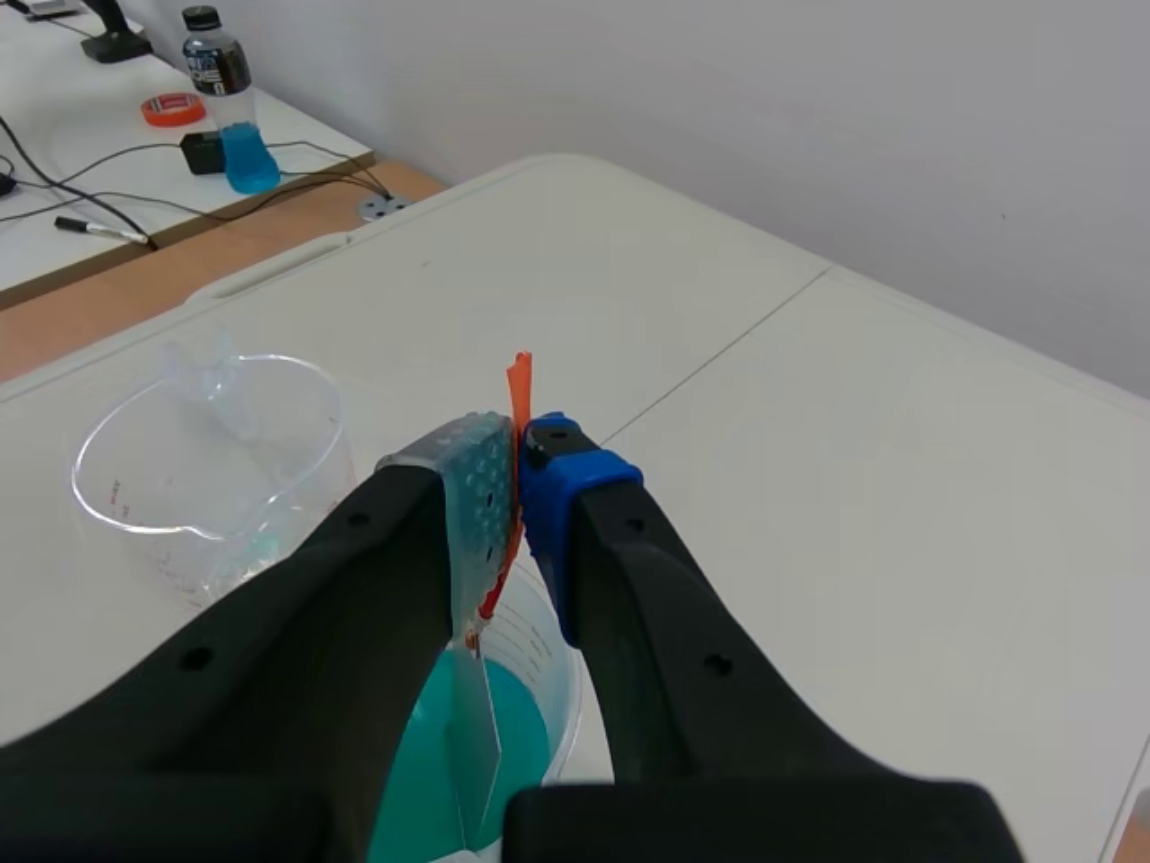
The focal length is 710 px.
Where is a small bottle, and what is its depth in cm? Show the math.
Location: (218, 63)
Opposite edges: (206, 106), (253, 90)
Size in pixels = √((253 − 206)² + (106 − 90)²) = 50 px
Real size ≈ 6.2 cm
Distance from the camera = focal length × real size ÷ size in pixels = 710 × 6.2 ÷ 50 = 88.0 cm
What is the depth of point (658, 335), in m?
0.450
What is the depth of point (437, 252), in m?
0.505
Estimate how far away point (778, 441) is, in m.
0.392
